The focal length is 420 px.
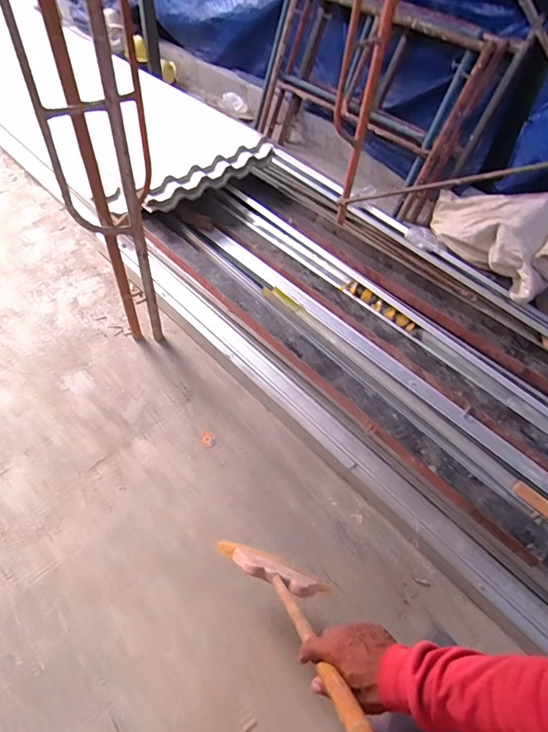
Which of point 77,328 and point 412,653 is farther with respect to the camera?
point 77,328

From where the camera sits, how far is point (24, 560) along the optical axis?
1.248 metres

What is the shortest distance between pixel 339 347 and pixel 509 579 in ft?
2.935

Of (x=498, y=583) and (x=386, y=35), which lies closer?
(x=498, y=583)

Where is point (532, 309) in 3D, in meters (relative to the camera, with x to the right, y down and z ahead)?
(1.111, -0.244, 1.830)

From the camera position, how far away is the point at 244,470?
4.815ft

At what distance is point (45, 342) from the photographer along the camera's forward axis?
1.711 m

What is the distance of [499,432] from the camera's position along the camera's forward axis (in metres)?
1.421

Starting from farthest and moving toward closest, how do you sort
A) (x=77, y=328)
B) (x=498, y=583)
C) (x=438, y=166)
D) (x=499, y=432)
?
(x=438, y=166) → (x=77, y=328) → (x=499, y=432) → (x=498, y=583)

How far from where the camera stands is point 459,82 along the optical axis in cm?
202.1

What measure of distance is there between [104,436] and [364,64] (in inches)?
89.23

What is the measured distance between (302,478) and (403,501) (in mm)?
330

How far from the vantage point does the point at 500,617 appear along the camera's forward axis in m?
1.215

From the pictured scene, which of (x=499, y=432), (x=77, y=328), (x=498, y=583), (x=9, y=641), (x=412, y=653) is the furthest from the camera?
(x=77, y=328)

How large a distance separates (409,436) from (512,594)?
511mm

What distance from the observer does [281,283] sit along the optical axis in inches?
73.85

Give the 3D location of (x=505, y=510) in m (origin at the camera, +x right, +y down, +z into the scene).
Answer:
(0.645, 0.401, 1.198)

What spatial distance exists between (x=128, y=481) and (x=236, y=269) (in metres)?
0.995

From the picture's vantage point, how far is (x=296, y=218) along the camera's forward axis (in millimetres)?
2054

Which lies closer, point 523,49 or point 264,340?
point 264,340

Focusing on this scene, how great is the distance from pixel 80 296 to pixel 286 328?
3.216 ft

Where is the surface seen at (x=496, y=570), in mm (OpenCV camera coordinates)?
(654, 598, 1268)

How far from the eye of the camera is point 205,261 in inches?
72.41
